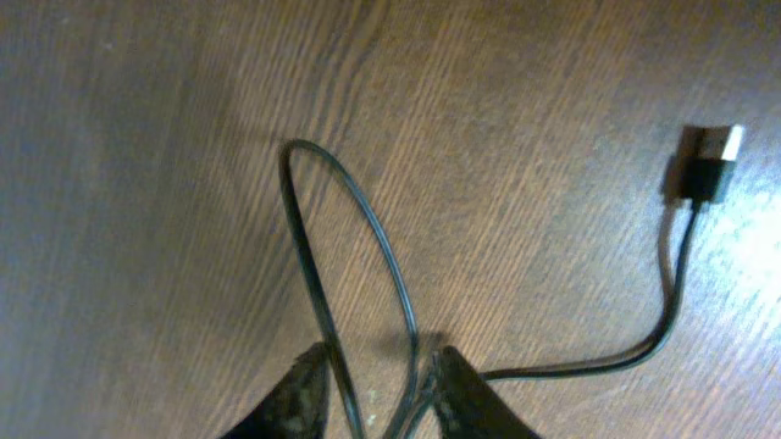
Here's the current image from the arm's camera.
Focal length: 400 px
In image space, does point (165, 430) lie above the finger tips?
No.
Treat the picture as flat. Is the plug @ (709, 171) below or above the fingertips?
Above.
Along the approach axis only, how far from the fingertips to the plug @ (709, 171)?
7 centimeters.
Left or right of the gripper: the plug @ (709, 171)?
Right.
